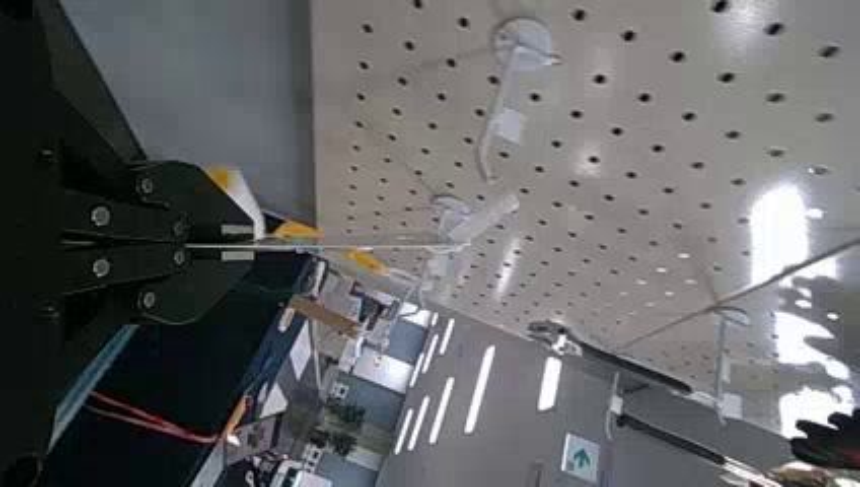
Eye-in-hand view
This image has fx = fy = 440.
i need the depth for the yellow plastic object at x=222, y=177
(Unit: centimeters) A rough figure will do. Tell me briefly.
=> Around 32 cm.
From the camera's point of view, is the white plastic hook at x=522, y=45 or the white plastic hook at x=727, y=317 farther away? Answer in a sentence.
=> The white plastic hook at x=727, y=317 sits farther back.
